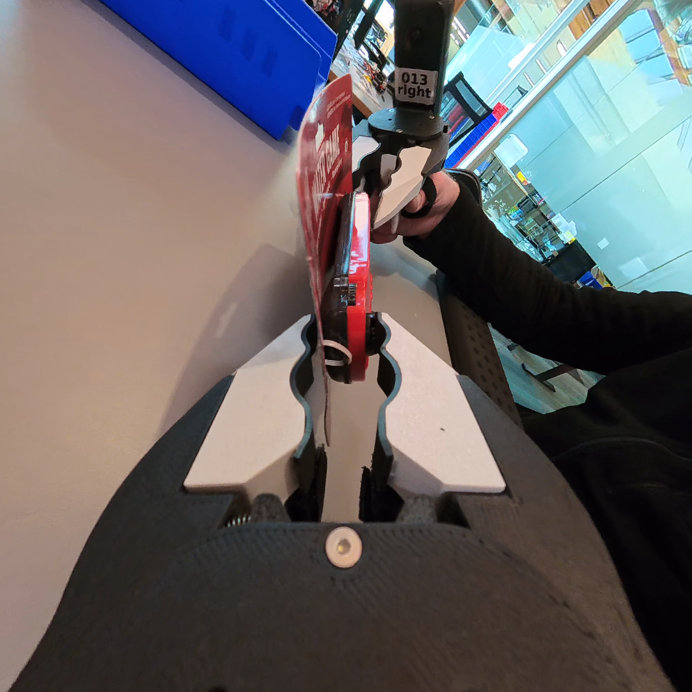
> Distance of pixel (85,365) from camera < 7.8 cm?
No.
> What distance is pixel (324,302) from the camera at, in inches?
5.1
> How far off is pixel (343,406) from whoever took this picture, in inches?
8.8
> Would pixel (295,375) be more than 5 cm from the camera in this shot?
Yes.
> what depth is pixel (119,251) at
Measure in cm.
17.7
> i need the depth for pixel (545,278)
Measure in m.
0.416
